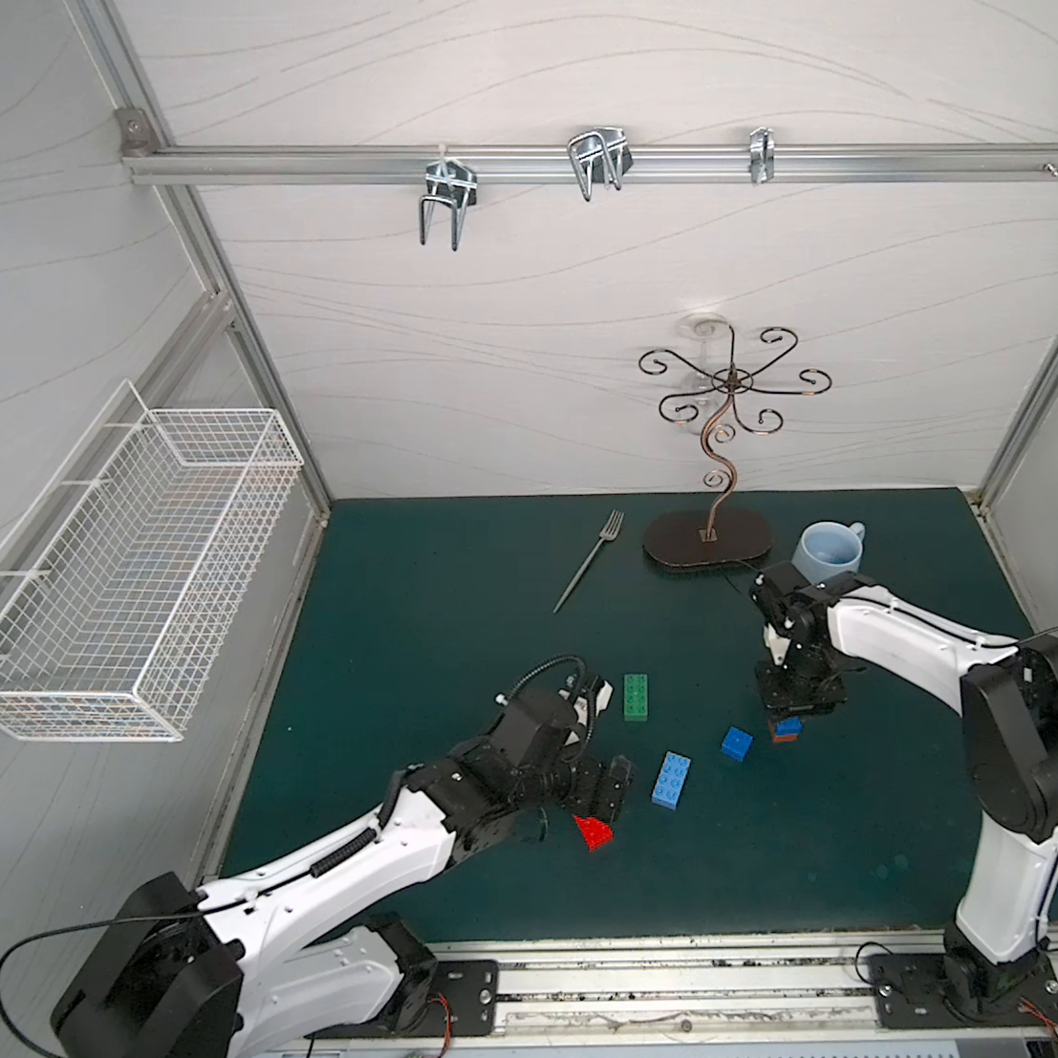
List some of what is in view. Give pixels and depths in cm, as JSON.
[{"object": "blue square lego brick", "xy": [737, 743], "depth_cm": 92.7}, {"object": "green long lego brick", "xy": [635, 685], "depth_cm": 98.2}, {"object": "silver metal fork", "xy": [613, 526], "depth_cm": 119.3}, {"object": "white wire basket", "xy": [103, 615], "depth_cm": 68.8}, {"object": "aluminium top rail", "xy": [140, 162], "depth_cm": 78.0}, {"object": "brown metal mug tree", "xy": [693, 539], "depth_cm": 116.8}]
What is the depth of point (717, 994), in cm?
76.9
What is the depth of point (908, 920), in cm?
81.0
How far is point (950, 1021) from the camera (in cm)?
73.7
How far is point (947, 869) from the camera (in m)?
0.843
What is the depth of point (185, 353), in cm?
83.9
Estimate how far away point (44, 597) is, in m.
0.637
